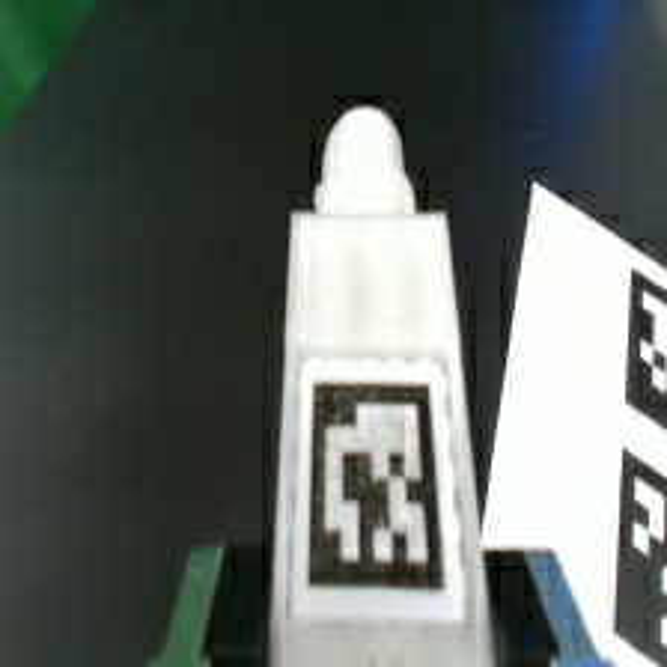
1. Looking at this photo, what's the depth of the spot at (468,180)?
24.5 cm
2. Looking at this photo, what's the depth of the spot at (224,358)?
19.8 cm
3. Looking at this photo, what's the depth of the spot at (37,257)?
20.4 cm
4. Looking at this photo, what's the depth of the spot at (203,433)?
18.6 cm
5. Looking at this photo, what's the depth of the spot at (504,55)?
28.2 cm
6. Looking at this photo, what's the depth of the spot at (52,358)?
19.0 cm
